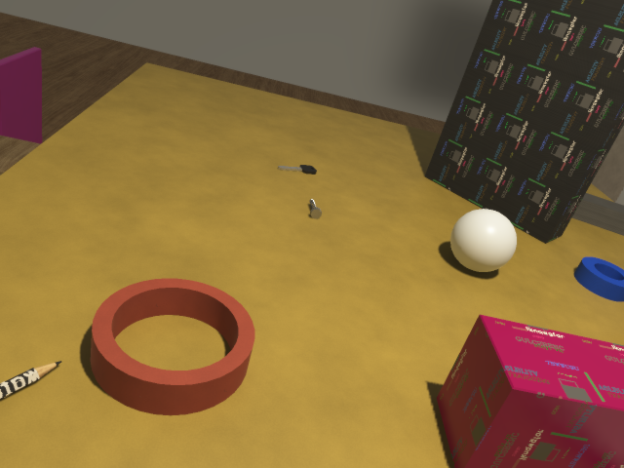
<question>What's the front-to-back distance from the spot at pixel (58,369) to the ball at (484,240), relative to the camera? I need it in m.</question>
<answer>0.195 m</answer>
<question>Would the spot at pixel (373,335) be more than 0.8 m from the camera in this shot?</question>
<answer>No</answer>
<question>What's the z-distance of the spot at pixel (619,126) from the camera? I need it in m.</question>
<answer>0.592 m</answer>
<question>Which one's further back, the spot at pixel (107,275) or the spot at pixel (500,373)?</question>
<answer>The spot at pixel (107,275)</answer>
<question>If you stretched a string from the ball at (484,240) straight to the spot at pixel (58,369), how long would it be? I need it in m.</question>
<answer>0.375 m</answer>
